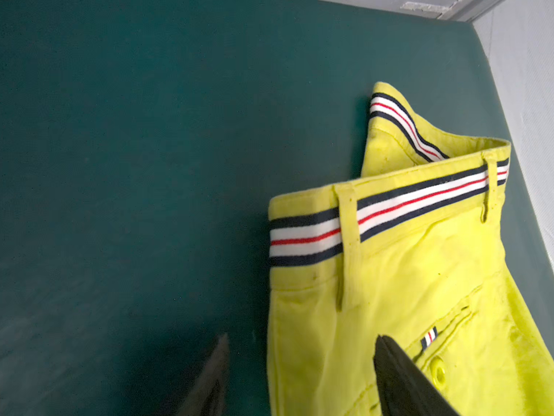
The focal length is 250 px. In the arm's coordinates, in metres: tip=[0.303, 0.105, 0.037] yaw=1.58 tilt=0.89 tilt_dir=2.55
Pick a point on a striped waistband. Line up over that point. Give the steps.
Striped waistband: pixel (390, 212)
Going straight down, the gripper lands at: (302, 351)
Gap right in the picture ≈ 0.050 m
Gap up in the picture ≈ 0.057 m
Picture right, in the arm's axes = (cos(yaw), sin(yaw)) = (cos(1.58), sin(1.58)) = (-0.009, 1.000)
Picture up, in the arm's axes = (-sin(yaw), cos(yaw)) = (-1.000, -0.009)
Move = gap right · picture right + gap up · picture up = 0.050 · (-0.009, 1.000) + 0.057 · (-1.000, -0.009) = (-0.057, 0.049) m
Target = tip + move = (0.303, 0.105) + (-0.057, 0.049) = (0.246, 0.154) m
Length of the move = √((-0.057)² + 0.049²) = 0.075 m
Lined up before the move (within 0.02 m)? 0.075 ≥ 0.02, so no
